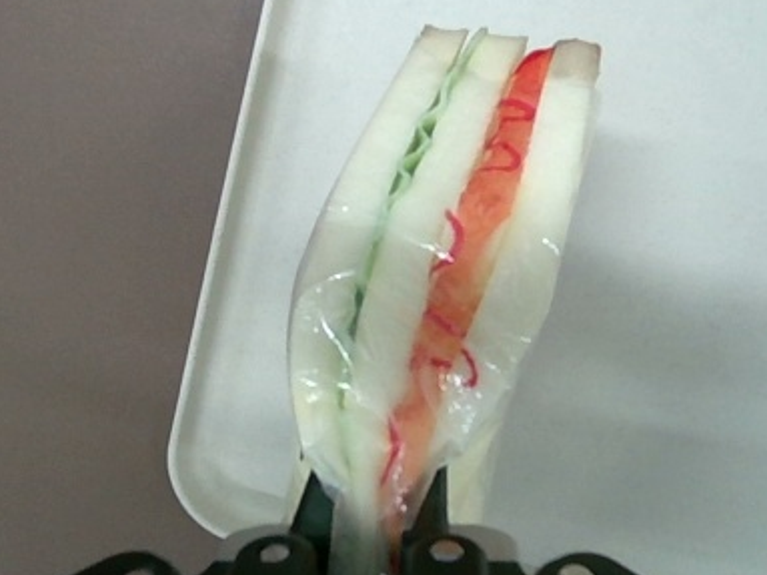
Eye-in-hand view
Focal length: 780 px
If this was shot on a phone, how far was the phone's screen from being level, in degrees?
15

